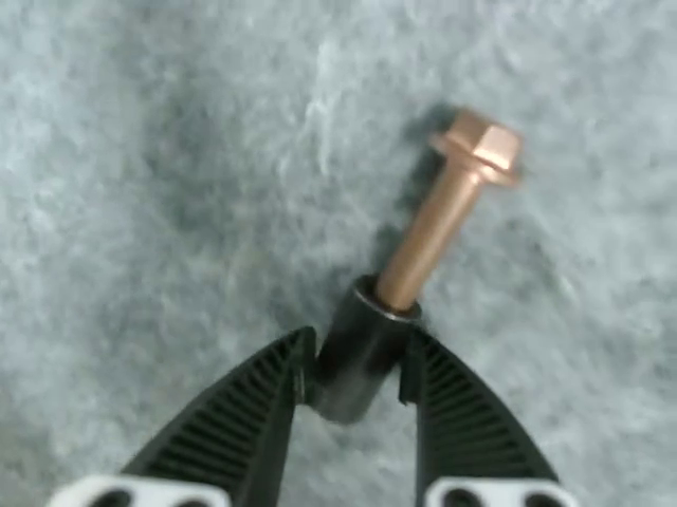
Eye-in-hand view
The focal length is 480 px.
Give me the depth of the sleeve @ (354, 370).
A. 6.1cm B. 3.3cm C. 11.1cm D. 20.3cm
C
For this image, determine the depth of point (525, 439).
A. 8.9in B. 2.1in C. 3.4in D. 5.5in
C
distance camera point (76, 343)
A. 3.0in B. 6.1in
B
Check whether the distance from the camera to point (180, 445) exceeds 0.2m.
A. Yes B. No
B
